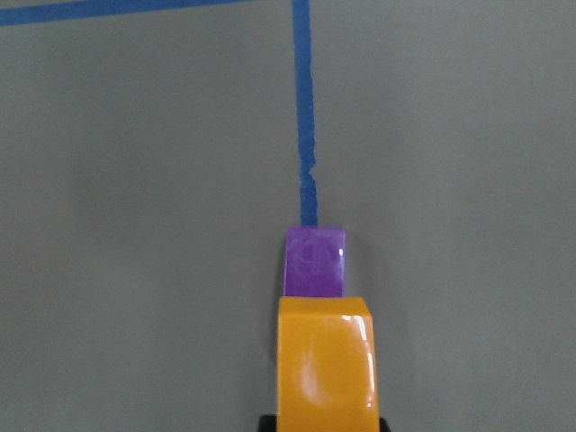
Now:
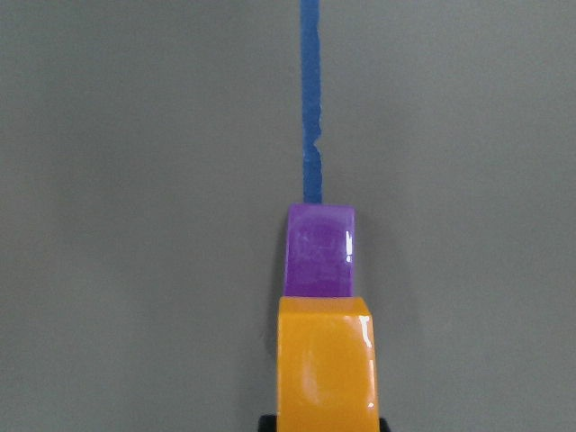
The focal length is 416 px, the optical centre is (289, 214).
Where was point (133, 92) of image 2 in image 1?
[148, 129]
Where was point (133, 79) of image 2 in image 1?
[148, 118]
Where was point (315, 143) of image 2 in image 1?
[310, 171]
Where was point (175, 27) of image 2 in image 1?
[184, 71]
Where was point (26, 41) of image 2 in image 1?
[53, 87]
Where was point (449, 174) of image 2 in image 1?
[432, 196]
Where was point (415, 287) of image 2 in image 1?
[404, 300]
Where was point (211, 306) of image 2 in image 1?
[219, 319]
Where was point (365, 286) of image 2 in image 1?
hidden
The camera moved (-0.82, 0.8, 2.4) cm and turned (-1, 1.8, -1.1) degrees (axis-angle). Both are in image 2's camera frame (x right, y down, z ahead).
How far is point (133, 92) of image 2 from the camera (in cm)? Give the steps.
Same point in image 1: (148, 129)
Lens distortion: small
Without the rotation = (148, 129) rotated by (1, -1.8, 1.1) degrees = (134, 118)
Parallax in y = 118 - 92 = 26 px
Pixels from centre = 118 - 214 = -96 px
Depth = (focal length * move down - pixels from centre * move ahead) / parallax = (416 * 0.8 - (-96) * 2.4) / 26 = (332.8 - (-230.4)) / 26 = 563.2 / 26 = 21.7 cm
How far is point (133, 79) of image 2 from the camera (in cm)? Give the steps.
Same point in image 1: (148, 118)
Lens distortion: small
Without the rotation = (148, 118) rotated by (1, -1.8, 1.1) degrees = (135, 106)
Parallax in y = 106 - 79 = 27 px
Pixels from centre = 106 - 214 = -108 px
Depth = (focal length * move down - pixels from centre * move ahead) / parallax = (416 * 0.8 - (-108) * 2.4) / 27 = (332.8 - (-259.2)) / 27 = 592 / 27 = 21.9 cm
